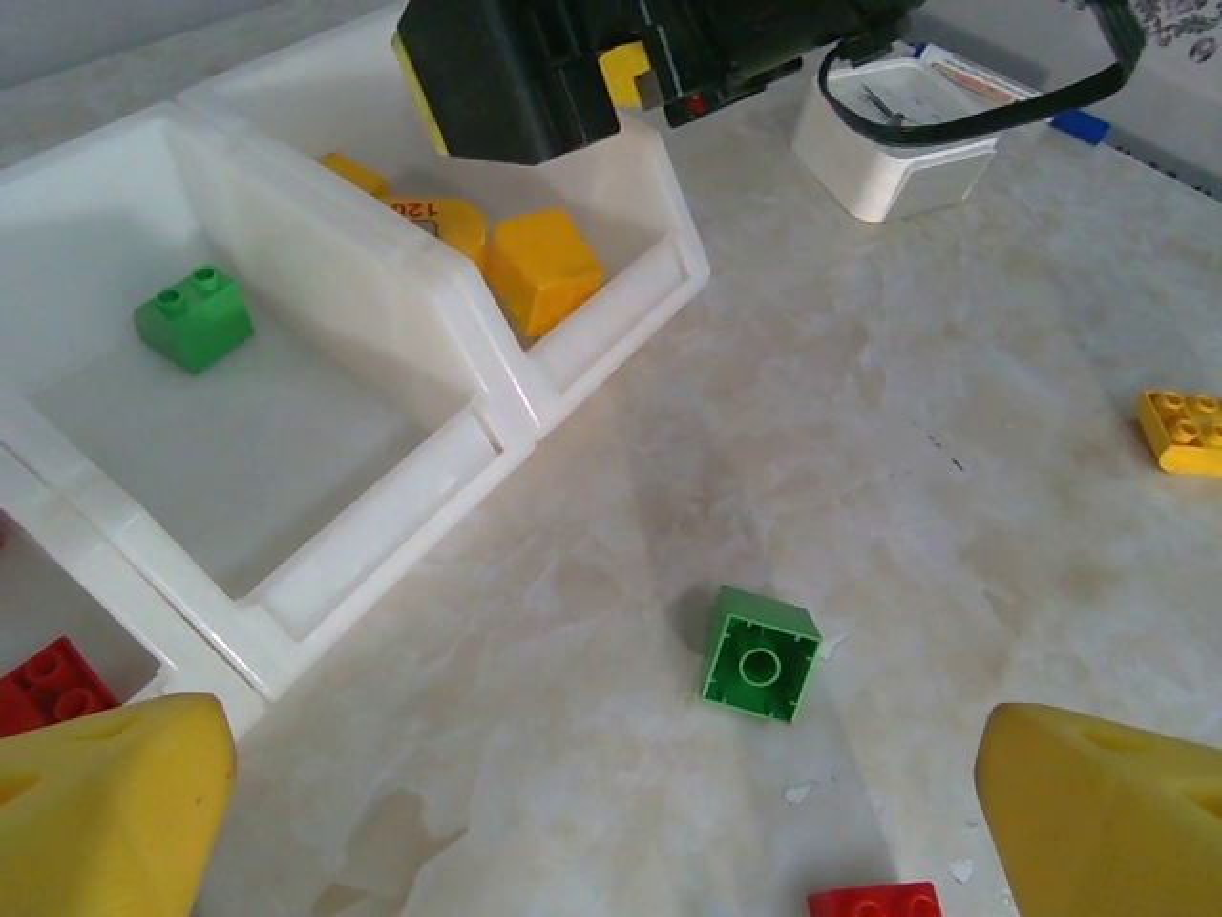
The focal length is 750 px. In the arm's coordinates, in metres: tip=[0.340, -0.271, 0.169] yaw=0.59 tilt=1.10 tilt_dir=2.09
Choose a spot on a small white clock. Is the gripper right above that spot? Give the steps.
Small white clock: pixel (883, 182)
Where the gripper would land: (530, 898)
Gap right in the image: about 0.162 m
Gap up in the image: about 0.328 m
Image right, in the arm's axes = (cos(yaw), sin(yaw)) = (cos(0.59), sin(0.59)) = (0.831, 0.556)
Image up, in the arm's axes = (-sin(yaw), cos(yaw)) = (-0.556, 0.831)
Move = gap right * image right + gap up * image up = 0.162 * (0.831, 0.556) + 0.328 * (-0.556, 0.831) = (-0.048, 0.363) m
Goal = tip + move = (0.340, -0.271) + (-0.048, 0.363) = (0.292, 0.092) m
Distance to move = sqrt((-0.048)^2 + 0.363^2) = 0.366 m
Lined up (within 0.02 m)? 0.366 >= 0.02, so no
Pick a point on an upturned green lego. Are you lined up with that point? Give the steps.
Upturned green lego: pixel (762, 658)
Where the gripper would land: (530, 898)
Gap right in the image: about 0.070 m
Gap up in the image: about 0.069 m
Image right, in the arm's axes = (cos(yaw), sin(yaw)) = (cos(0.59), sin(0.59)) = (0.831, 0.556)
Image up, in the arm's axes = (-sin(yaw), cos(yaw)) = (-0.556, 0.831)
Move = gap right * image right + gap up * image up = 0.070 * (0.831, 0.556) + 0.069 * (-0.556, 0.831) = (0.020, 0.096) m
Goal = tip + move = (0.340, -0.271) + (0.020, 0.096) = (0.360, -0.175) m
Distance to move = sqrt(0.020^2 + 0.096^2) = 0.098 m
Lined up (within 0.02 m)? 0.098 >= 0.02, so no
